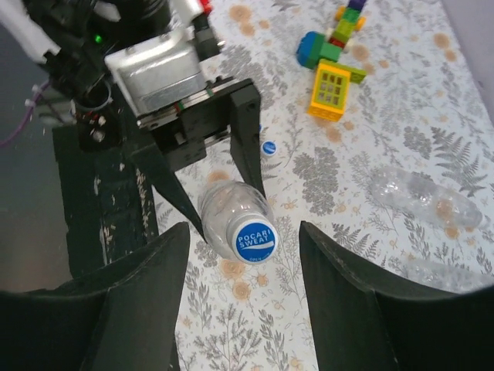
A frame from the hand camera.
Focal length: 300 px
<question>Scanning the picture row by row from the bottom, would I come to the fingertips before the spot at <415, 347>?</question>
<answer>no</answer>
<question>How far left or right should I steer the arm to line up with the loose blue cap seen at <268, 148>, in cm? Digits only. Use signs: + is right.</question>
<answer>3.9</answer>
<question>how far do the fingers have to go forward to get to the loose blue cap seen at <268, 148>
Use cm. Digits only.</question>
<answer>32.3</answer>
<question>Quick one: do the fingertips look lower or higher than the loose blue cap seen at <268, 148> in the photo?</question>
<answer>lower</answer>
